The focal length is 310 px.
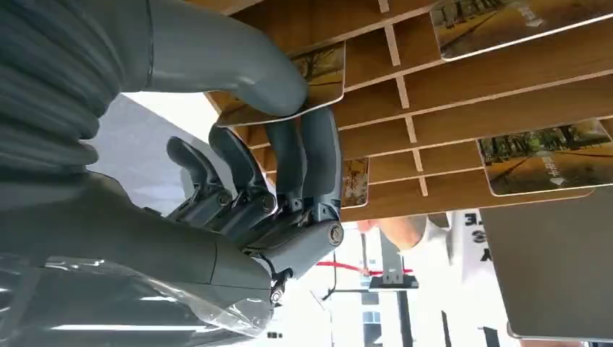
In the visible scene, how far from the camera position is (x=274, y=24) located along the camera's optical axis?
0.515 ft

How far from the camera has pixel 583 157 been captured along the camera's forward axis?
14.5 centimetres

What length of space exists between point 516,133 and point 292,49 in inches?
4.95

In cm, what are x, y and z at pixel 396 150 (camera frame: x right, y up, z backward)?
(5.3, 1.5, -18.5)

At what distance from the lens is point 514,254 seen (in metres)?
0.269

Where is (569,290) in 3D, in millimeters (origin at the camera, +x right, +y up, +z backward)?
(203, -88, -239)

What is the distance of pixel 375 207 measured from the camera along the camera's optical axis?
0.232 metres

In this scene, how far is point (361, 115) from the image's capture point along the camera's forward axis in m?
0.176

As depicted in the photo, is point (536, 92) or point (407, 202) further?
point (407, 202)

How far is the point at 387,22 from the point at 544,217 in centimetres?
25.3

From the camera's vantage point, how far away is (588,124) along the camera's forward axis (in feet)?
0.504

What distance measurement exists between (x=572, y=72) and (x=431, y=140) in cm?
6.8

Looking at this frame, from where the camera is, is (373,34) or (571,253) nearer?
(373,34)

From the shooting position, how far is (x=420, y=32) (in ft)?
0.487

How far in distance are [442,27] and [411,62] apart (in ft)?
0.097

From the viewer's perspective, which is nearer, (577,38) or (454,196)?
(577,38)

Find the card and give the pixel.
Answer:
(326, 81)

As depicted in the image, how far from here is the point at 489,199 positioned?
0.204m
